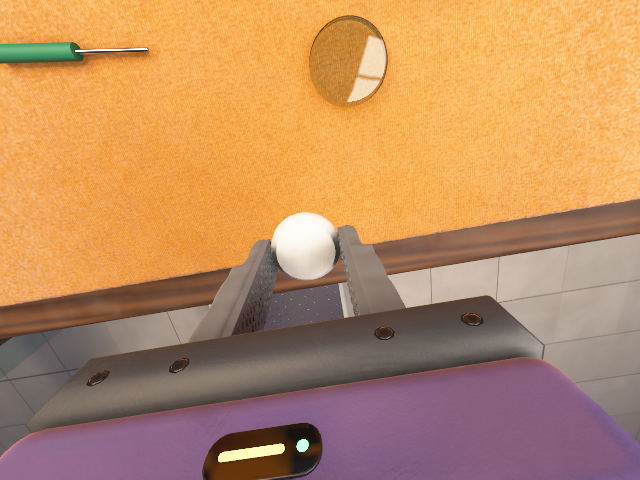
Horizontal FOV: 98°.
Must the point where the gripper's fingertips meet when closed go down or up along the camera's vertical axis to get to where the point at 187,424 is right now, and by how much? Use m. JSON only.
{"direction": "down", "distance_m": 0.028}

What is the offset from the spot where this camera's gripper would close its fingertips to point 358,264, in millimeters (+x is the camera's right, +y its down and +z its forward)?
(26, 5, -61)

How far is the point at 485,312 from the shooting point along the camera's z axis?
0.067 meters

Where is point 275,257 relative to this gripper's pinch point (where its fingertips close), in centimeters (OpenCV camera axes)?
(-1.9, 0.5, -1.3)

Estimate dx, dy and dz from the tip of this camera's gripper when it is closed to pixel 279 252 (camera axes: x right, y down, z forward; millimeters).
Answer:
(-16, 1, -16)

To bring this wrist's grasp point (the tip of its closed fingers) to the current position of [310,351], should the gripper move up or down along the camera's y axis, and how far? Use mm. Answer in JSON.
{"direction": "down", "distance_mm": 20}

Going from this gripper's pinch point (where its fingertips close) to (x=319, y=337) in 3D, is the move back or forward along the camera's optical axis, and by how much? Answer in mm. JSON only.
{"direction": "back", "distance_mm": 116}

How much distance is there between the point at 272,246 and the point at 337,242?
0.040 m

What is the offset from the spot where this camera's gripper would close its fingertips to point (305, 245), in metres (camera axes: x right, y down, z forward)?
(0.000, -0.003, -0.019)

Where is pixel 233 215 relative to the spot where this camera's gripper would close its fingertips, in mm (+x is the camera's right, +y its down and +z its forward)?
(-100, -37, 165)

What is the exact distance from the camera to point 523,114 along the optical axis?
1.042 feet

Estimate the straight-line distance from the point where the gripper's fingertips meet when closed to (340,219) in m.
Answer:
0.177

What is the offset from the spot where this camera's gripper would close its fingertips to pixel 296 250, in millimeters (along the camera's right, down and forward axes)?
(-5, 0, -18)

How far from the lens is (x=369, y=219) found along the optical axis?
0.357 meters

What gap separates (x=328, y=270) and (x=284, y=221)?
0.136 feet

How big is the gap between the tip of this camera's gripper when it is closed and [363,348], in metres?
0.125

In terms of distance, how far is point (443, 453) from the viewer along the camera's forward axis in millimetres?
40

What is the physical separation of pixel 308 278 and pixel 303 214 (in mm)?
40

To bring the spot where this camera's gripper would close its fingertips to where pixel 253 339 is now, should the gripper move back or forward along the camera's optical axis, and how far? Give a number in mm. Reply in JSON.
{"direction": "back", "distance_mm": 113}

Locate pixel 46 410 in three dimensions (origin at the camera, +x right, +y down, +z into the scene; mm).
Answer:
(-61, 38, 62)
